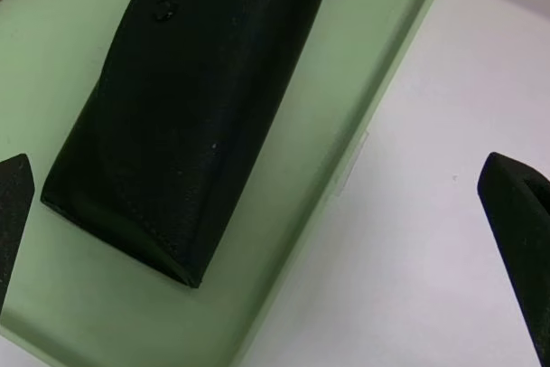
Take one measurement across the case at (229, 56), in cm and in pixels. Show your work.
True span ~ 6.8 cm
Edge pixels: (126, 8), (288, 84)
Span in pixels = sqrt((288 - 126)**2 + (84 - 8)**2) = 179 px
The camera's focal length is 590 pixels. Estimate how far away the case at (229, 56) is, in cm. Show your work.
Distance from the camera = focal length * true span / span in pixels = 590 * 6.8 / 179 = 22.4 cm
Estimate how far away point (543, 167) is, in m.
0.236
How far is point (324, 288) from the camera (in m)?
0.226
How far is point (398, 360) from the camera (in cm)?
21.9
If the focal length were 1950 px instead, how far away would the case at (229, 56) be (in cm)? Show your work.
Distance from the camera = focal length * true span / span in pixels = 1950 * 6.8 / 179 = 74.1 cm
